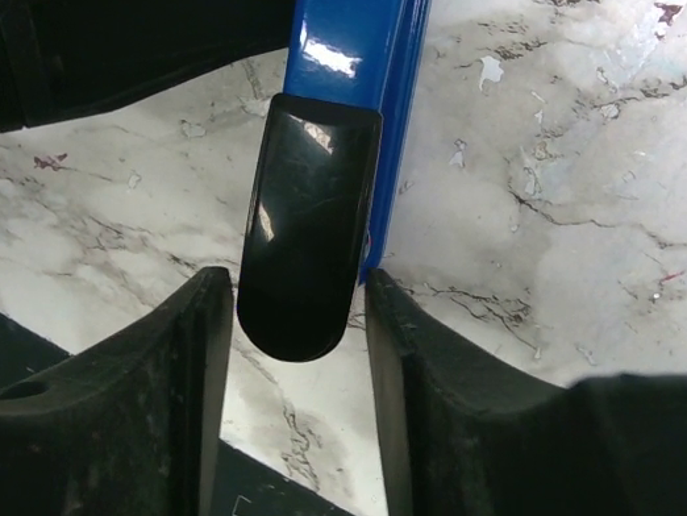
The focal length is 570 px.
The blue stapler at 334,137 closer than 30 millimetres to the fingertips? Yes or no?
No
